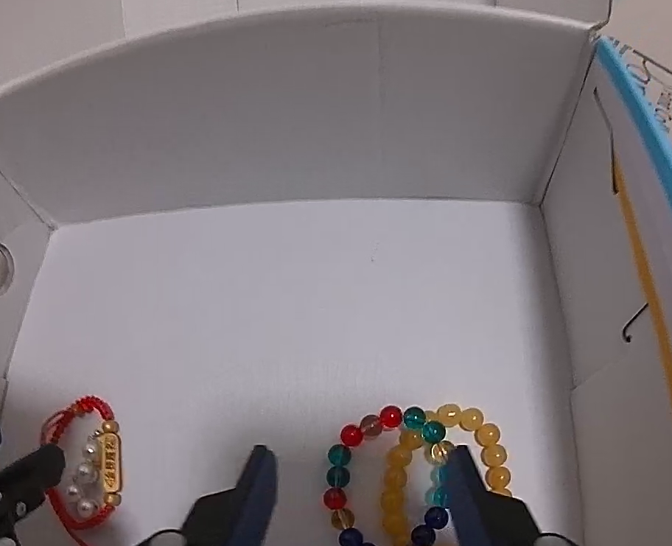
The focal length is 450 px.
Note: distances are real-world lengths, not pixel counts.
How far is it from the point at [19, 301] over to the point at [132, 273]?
Somewhere around 8.9 cm.
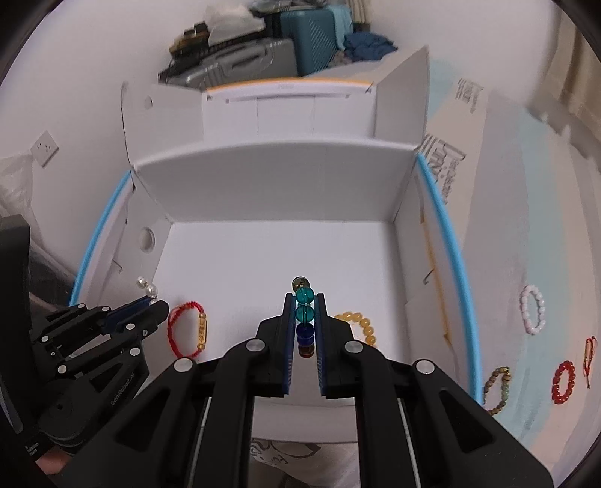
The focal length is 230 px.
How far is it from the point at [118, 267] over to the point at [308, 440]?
Somewhere around 28.2 cm.
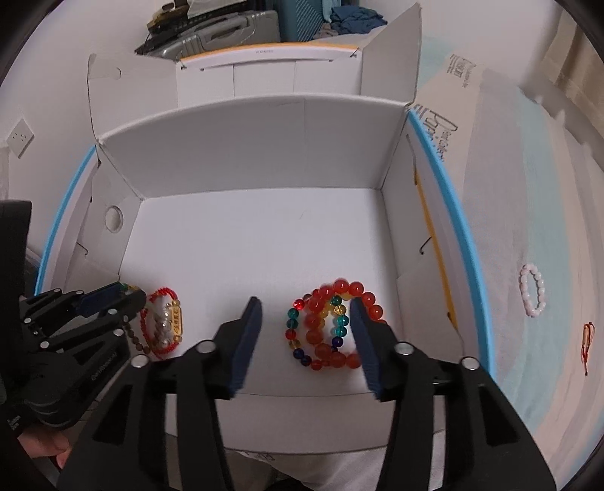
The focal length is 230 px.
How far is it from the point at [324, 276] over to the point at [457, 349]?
Somewhere around 13.9 cm.
